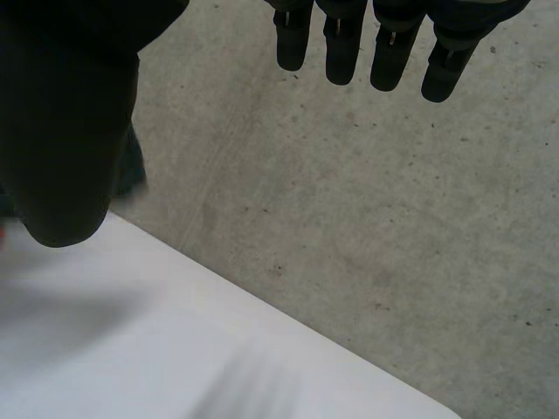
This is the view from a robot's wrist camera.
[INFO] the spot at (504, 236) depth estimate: 59 centimetres
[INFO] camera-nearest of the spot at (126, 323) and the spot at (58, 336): the spot at (58, 336)
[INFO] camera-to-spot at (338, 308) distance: 67 centimetres
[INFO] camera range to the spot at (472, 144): 59 centimetres
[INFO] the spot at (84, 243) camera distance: 59 centimetres
